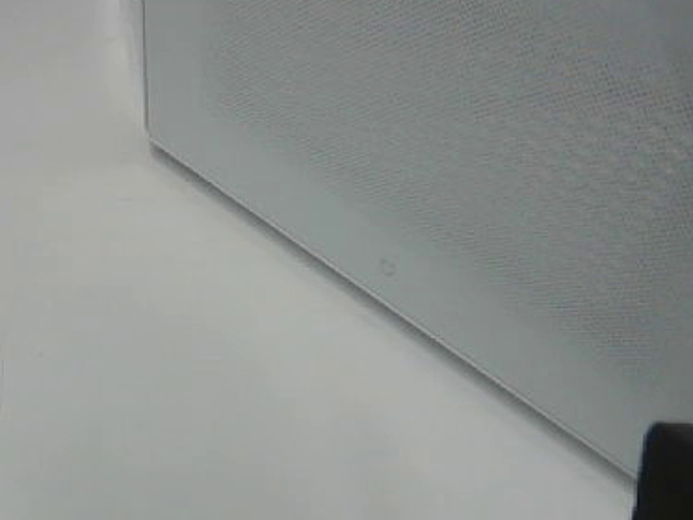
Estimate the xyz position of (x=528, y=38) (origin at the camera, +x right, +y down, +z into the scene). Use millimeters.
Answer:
(62, -76, 324)

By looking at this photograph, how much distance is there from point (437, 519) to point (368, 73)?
7.40 inches

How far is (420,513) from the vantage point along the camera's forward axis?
38.8 centimetres

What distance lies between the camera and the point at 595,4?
30.1 centimetres

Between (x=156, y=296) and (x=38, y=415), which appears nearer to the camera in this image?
(x=38, y=415)

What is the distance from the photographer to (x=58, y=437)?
391 millimetres

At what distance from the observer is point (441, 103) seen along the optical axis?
1.196ft

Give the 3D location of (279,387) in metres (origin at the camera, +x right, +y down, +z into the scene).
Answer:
(-0.031, 0.059, 0.422)

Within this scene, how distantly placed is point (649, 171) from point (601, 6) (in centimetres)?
5.8

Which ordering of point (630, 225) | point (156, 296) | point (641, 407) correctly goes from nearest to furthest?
point (630, 225)
point (641, 407)
point (156, 296)

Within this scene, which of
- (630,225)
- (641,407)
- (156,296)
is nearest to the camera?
(630,225)

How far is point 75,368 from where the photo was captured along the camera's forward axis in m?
0.416

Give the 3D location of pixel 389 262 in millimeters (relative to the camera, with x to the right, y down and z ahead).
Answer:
(20, 1, 441)

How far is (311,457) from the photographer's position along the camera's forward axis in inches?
15.71

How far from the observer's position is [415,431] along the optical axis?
0.414 m

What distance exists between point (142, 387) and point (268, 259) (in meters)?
0.100

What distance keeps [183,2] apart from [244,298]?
0.480ft

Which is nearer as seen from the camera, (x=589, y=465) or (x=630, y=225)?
(x=630, y=225)

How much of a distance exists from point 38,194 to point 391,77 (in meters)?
0.220

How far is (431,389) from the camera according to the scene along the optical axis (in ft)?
1.412

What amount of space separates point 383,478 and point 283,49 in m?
0.195

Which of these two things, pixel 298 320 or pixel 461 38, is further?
pixel 298 320

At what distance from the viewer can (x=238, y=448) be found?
15.65 inches
